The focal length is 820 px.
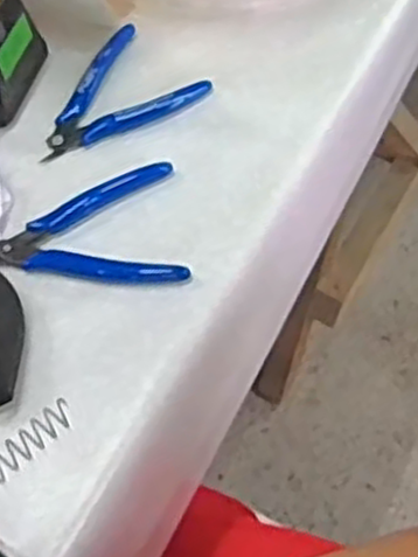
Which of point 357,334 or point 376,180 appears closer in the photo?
point 376,180

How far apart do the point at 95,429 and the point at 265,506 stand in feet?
2.639

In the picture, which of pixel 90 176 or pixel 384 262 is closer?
pixel 90 176

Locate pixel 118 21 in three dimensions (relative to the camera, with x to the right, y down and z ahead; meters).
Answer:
(-0.067, -0.188, 0.584)

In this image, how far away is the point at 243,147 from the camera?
20.76 inches

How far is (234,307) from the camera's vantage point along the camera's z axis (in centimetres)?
49.0

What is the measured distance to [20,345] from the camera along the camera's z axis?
46.9cm

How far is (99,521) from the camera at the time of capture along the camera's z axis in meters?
0.436

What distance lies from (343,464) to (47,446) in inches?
33.16

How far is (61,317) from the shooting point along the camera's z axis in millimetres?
479

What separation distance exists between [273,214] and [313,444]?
78.5cm

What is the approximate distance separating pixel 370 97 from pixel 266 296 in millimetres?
176

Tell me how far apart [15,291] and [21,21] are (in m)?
0.186

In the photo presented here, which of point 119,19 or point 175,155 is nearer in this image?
point 175,155

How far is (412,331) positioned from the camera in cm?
130.3

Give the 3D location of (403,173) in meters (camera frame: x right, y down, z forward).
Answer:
(0.293, -0.157, 1.217)

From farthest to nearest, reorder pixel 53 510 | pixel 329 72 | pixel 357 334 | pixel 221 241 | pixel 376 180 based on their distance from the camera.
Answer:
pixel 357 334, pixel 376 180, pixel 329 72, pixel 221 241, pixel 53 510

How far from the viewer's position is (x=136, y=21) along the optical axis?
1.926ft

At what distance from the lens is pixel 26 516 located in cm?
42.6

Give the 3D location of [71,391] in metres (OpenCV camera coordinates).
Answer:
(-0.073, 0.058, 0.461)

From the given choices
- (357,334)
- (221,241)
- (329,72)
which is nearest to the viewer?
(221,241)

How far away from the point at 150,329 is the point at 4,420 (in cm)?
8.9

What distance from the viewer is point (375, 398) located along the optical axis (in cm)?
125.9
